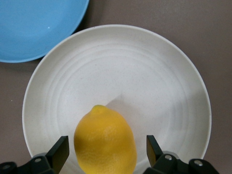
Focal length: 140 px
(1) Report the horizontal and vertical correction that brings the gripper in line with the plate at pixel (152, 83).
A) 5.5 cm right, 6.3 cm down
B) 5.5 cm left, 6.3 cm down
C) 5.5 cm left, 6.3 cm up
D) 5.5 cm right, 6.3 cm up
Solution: D
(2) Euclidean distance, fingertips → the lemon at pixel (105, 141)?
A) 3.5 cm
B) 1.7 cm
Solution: A
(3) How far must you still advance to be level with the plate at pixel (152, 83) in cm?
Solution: 1.6 cm.
